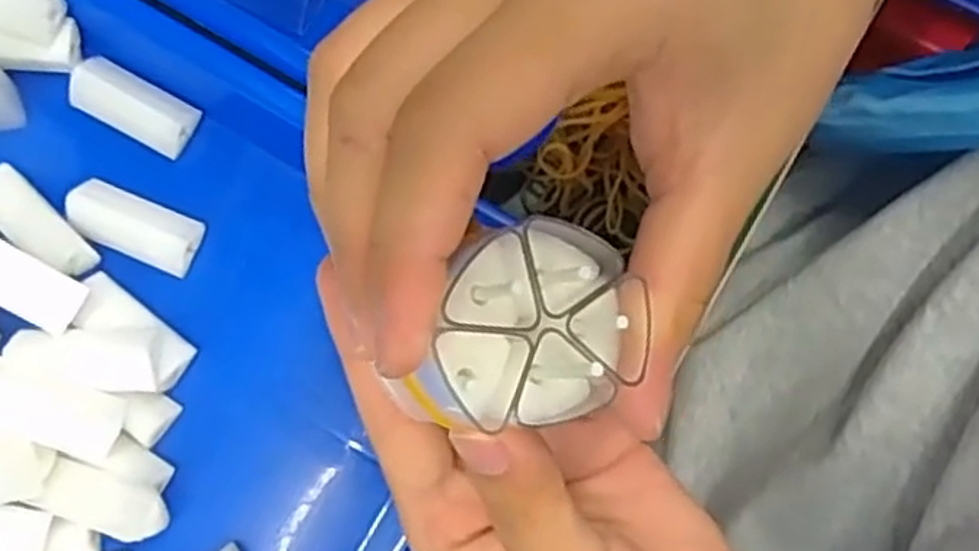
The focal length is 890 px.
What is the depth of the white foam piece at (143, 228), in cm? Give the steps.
Edge pixels: (66, 196), (197, 253)
Real size ≈ 5.1 cm
Size in pixels = √((197 − 66)² + (253 − 196)²) = 143 px
Depth = focal length × real size ÷ size in pixels = 890 × 5.1 ÷ 143 = 31.7 cm
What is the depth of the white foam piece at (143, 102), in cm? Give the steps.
Edge pixels: (71, 72), (191, 138)
Real size ≈ 5.0 cm
Size in pixels = √((191 − 71)² + (138 − 72)²) = 137 px
Depth = focal length × real size ÷ size in pixels = 890 × 5.0 ÷ 137 = 32.5 cm
